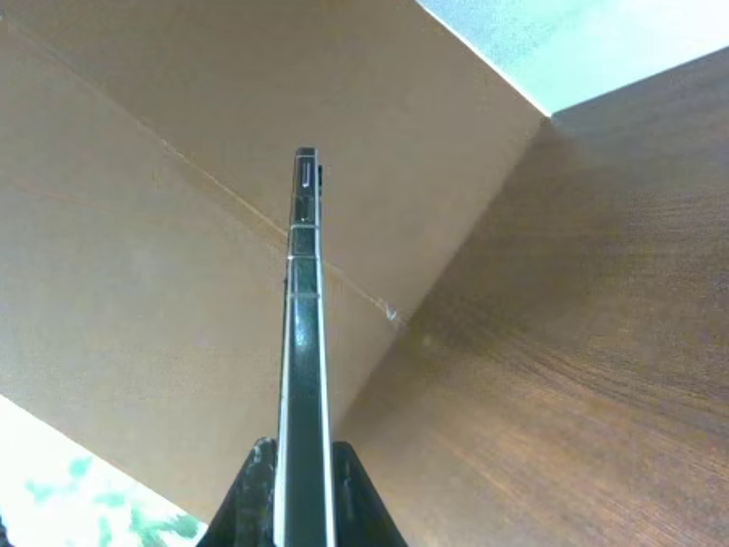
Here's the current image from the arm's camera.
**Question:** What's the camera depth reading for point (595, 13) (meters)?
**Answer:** 0.667

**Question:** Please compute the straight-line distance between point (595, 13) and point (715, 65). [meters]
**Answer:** 0.147

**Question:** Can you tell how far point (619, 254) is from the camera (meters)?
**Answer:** 0.537

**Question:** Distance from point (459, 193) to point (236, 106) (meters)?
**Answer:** 0.373

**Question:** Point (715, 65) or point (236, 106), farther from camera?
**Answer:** point (236, 106)

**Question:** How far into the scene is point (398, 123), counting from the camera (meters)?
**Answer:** 0.828

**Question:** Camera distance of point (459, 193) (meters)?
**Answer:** 0.860

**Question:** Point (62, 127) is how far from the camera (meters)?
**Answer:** 0.688

